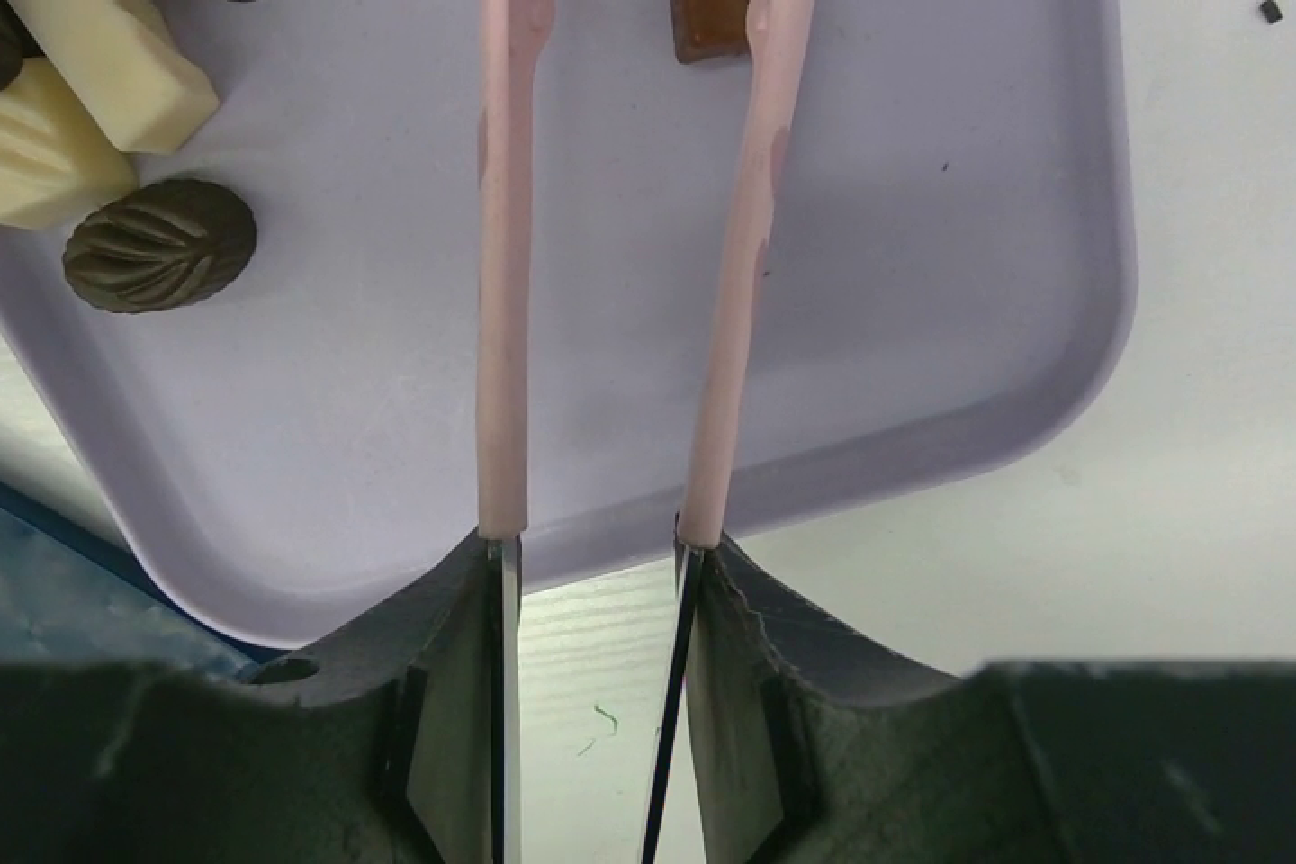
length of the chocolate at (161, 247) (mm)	38
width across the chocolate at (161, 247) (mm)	23
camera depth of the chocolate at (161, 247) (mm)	150
